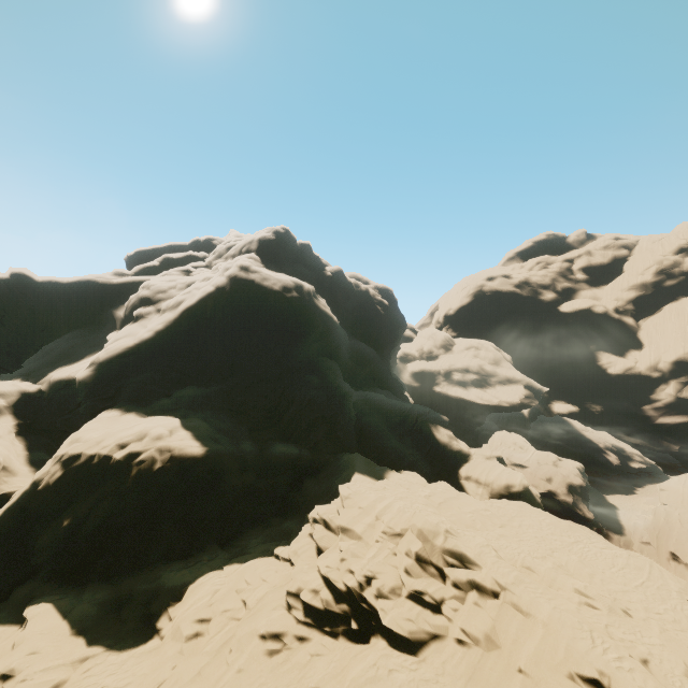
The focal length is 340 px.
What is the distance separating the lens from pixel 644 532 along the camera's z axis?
144 feet

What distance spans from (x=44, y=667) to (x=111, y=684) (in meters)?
2.65

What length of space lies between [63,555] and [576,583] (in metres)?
24.5

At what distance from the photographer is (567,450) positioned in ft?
222

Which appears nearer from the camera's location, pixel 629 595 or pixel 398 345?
pixel 629 595

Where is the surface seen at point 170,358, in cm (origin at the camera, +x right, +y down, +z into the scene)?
(-1562, 131, 3095)

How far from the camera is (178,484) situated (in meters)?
20.6

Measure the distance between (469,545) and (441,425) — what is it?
27.2 metres

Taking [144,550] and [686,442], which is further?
[686,442]

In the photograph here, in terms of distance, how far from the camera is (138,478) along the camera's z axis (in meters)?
19.2

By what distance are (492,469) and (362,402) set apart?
1520 cm

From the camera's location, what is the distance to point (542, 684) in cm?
1015

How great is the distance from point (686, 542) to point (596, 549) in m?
26.7

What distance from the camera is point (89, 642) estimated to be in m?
14.2

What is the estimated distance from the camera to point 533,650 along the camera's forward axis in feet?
36.3

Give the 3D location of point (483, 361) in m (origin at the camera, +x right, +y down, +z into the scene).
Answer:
(32.35, 4.12, 79.94)

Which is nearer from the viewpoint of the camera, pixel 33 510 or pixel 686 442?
pixel 33 510

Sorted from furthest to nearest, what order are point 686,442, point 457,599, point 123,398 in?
point 686,442, point 123,398, point 457,599

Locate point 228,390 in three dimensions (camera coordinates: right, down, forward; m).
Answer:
(-10.42, 4.22, 31.03)

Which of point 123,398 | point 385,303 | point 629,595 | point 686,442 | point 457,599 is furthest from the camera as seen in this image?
point 686,442

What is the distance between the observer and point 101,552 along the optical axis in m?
17.8

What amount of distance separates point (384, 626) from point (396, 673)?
6.72ft

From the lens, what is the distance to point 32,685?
12.2 metres
